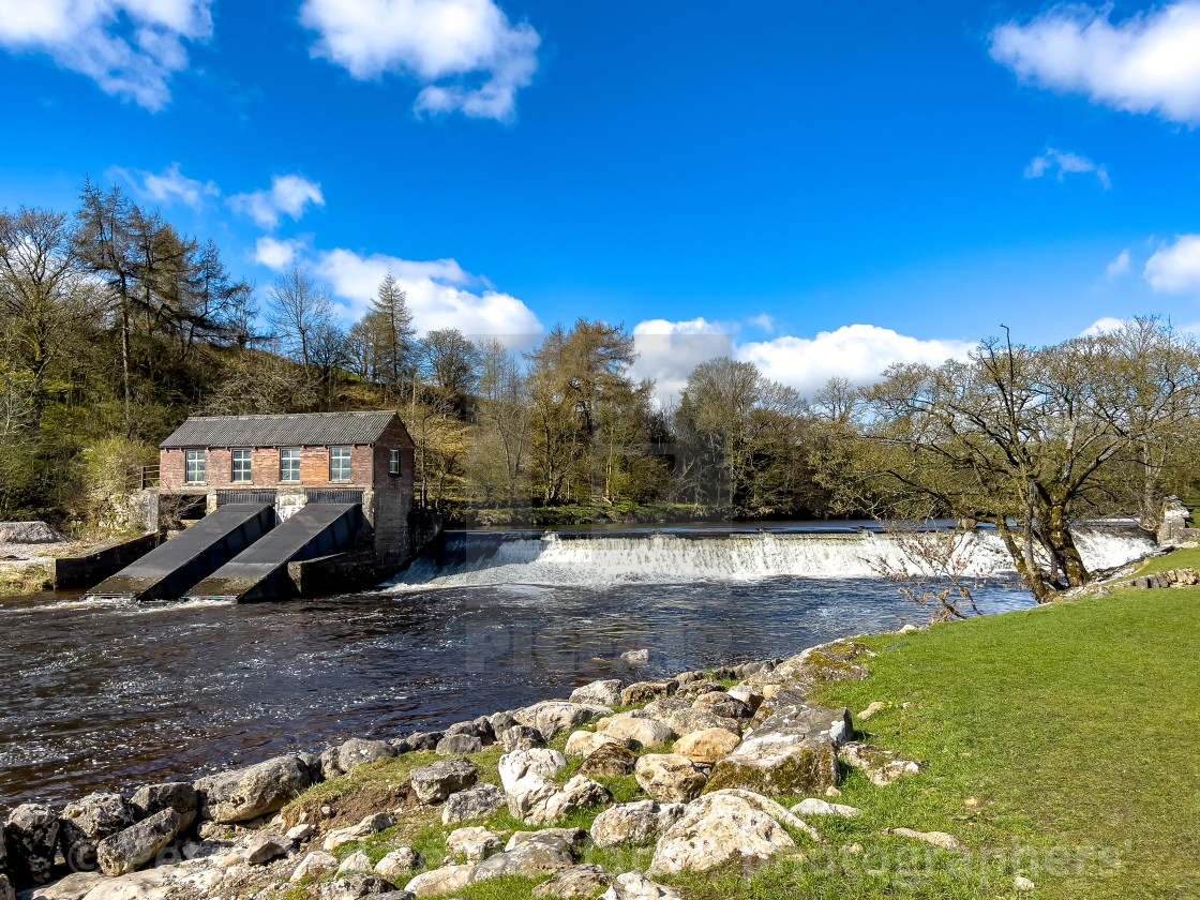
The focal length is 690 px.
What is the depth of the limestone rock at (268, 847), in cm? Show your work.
Edge pixels: (244, 856), (290, 838)
True size ≈ 42.4 cm
Size in pixels = √((290 − 244)² + (856 − 838)²) = 49 px
Distance = focal length × true size / size in pixels = 690 × 42.4 / 49 = 597.1 cm
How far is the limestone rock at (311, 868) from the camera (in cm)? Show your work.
Edge pixels: (290, 879), (337, 860)
True size ≈ 39.7 cm
Size in pixels = √((337 − 290)² + (879 − 860)²) = 51 px
Distance = focal length × true size / size in pixels = 690 × 39.7 / 51 = 537.1 cm
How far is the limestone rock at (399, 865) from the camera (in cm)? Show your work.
Edge pixels: (375, 873), (420, 854)
True size ≈ 35.0 cm
Size in pixels = √((420 − 375)² + (873 − 854)²) = 49 px
Distance = focal length × true size / size in pixels = 690 × 35.0 / 49 = 492.9 cm
